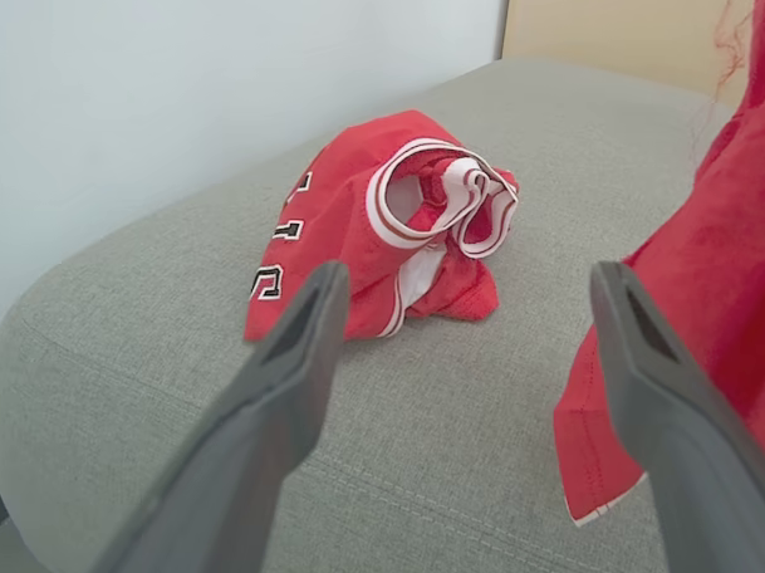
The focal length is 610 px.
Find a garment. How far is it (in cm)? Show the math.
Pixel: (398, 204)
Edge pixels: (275, 226), (510, 223)
Apparent span = √((510 - 275)² + (226 - 223)²) = 235 px
Physical span ≈ 15.4 cm
Depth = focal length · physical span / apparent span = 610 · 15.4 / 235 = 40.0 cm
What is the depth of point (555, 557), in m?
0.318
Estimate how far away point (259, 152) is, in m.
0.809
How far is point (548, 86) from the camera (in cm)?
99.7
